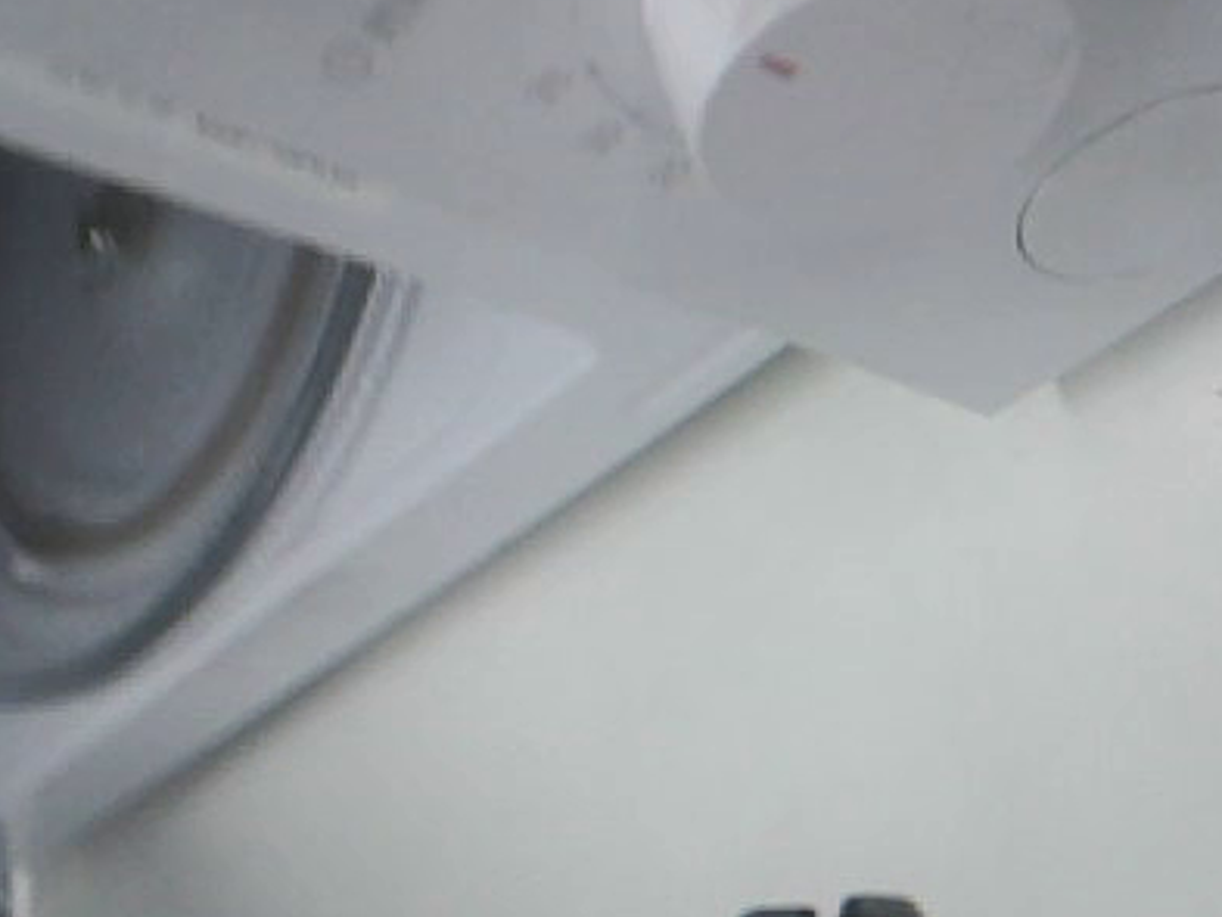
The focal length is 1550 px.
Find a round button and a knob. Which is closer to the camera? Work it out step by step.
Round button: at (1164, 188), depth ≈ 19.0 cm
Knob: at (869, 32), depth ≈ 13.3 cm
Compare the depths: 13.3 < 19.0
Closer to the camera: knob
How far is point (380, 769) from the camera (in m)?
0.344
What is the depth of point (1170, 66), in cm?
17.0
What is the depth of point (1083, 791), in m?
0.234
